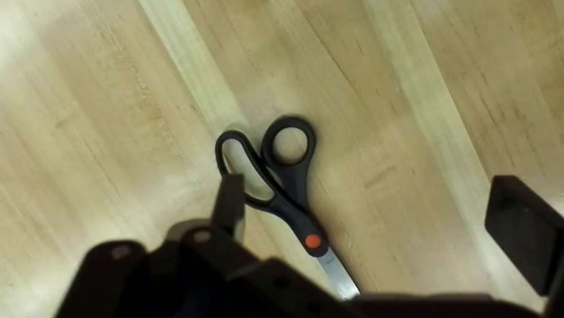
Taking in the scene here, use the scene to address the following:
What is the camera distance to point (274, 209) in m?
0.324

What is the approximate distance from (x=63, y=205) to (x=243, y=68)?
18.3cm

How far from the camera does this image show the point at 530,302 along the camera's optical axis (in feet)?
1.118

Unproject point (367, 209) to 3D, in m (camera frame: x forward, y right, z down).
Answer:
(0.331, 0.063, 0.037)

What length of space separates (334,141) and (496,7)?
135 millimetres

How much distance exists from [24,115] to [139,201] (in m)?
0.107

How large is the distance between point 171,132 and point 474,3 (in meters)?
0.224

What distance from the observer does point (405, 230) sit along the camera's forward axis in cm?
33.3

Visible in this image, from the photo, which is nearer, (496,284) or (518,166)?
(518,166)

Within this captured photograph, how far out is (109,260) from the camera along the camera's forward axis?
0.102 metres

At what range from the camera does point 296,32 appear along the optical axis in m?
0.297

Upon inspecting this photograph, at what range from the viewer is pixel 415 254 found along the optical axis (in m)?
0.338

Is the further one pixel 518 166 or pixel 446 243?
pixel 446 243

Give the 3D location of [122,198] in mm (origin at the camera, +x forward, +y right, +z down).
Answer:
(349, -124, 30)

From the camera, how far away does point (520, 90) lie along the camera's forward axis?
0.294 metres

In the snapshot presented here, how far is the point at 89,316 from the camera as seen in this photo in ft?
0.285

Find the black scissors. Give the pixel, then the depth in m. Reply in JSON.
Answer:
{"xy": [295, 215], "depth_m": 0.324}

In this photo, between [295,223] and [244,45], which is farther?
[295,223]
